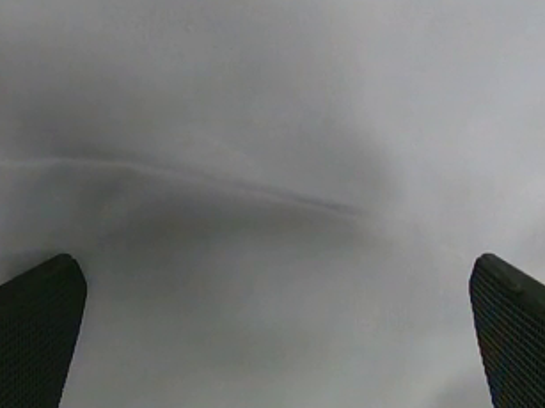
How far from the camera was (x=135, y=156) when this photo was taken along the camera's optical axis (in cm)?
14.7

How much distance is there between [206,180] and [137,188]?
0.015 m

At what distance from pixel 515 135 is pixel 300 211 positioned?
0.063 metres

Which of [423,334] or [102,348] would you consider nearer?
[102,348]

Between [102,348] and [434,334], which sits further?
[434,334]

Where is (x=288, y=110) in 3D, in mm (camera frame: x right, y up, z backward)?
(4, 21, -154)

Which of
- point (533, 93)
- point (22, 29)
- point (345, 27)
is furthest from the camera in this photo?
point (533, 93)

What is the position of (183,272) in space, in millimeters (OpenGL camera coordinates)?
(-20, -15, -158)

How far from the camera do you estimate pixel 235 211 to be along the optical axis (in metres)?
0.158

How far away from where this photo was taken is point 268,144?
0.155 m

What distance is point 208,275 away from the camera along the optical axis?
160 millimetres

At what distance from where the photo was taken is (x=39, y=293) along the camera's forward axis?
13.0cm

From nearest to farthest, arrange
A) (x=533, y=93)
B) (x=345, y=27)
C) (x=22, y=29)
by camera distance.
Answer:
1. (x=22, y=29)
2. (x=345, y=27)
3. (x=533, y=93)

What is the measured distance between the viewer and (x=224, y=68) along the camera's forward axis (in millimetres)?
147

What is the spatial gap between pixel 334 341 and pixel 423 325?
2.5cm

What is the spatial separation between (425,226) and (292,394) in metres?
0.054

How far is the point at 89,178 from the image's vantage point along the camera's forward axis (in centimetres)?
14.5

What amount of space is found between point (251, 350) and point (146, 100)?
0.213 ft

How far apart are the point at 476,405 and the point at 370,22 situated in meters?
0.112

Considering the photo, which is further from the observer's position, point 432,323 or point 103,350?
point 432,323

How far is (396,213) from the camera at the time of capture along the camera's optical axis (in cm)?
17.3

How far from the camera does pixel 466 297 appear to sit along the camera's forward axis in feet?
0.609

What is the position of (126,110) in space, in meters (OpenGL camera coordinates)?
(-0.030, 0.019, -0.142)
